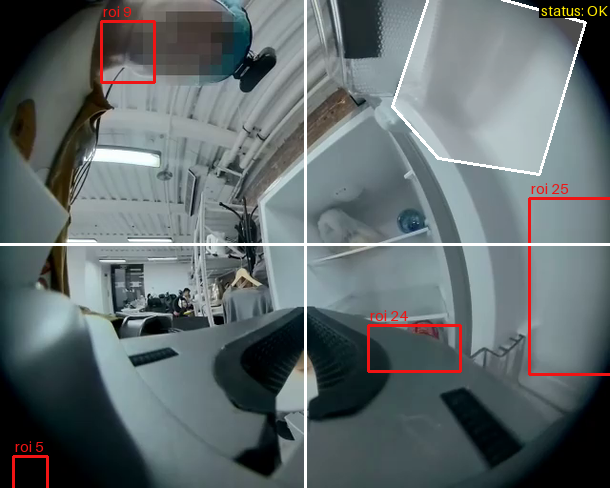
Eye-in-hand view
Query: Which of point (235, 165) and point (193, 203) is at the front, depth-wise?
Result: Point (235, 165)
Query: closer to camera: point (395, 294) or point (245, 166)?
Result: Point (395, 294)
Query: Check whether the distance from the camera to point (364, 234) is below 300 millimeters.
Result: No
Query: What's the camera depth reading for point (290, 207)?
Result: 524 millimeters
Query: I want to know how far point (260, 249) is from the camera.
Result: 953 millimeters
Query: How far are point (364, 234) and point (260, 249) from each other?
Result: 677 millimeters
